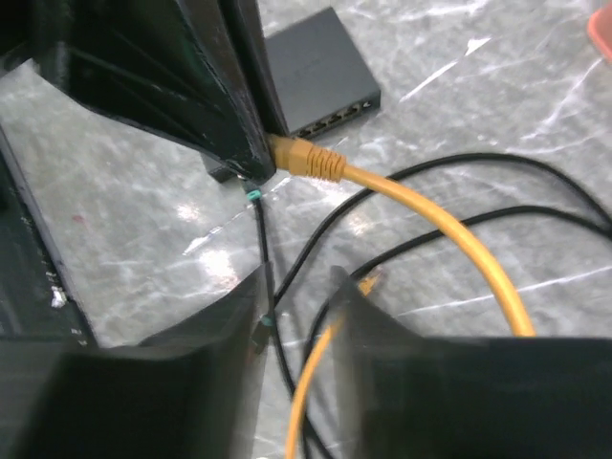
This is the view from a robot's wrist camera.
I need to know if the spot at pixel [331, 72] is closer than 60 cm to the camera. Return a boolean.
True
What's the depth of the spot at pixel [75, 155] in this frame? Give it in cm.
36.9 cm.
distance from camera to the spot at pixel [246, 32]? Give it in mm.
Depth: 122 mm.
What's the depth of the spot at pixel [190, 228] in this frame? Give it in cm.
Close to 32.9 cm.
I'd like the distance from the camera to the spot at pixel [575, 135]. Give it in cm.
I'd say 29.6 cm.
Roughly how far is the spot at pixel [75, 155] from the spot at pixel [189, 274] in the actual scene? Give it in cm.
It comes to 17.9 cm.
